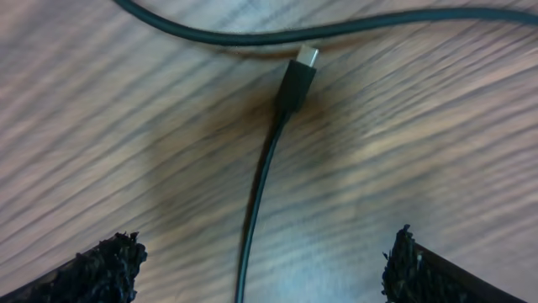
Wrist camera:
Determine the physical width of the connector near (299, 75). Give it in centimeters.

1.2 centimeters

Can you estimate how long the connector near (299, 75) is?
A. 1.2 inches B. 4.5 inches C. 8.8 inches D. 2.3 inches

A

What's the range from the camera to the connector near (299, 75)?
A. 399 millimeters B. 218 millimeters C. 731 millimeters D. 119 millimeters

D

